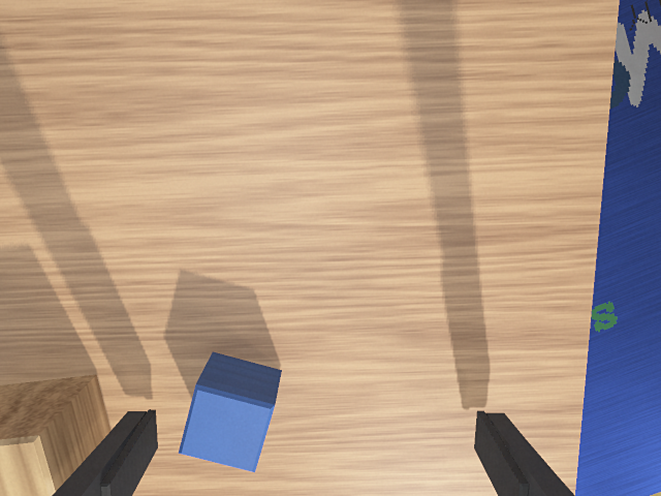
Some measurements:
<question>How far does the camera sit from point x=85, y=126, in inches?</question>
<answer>Depth: 5.7 in.</answer>
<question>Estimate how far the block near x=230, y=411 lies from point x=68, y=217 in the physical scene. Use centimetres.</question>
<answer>Somewhere around 7.5 cm.</answer>
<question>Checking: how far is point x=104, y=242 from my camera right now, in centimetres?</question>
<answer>It's roughly 15.2 cm from the lens.</answer>
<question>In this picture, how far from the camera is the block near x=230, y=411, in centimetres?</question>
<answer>Roughly 14.0 cm.</answer>
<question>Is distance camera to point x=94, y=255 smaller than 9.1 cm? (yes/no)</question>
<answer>No.</answer>
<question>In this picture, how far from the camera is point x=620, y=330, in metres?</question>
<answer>0.160 m, roughly.</answer>
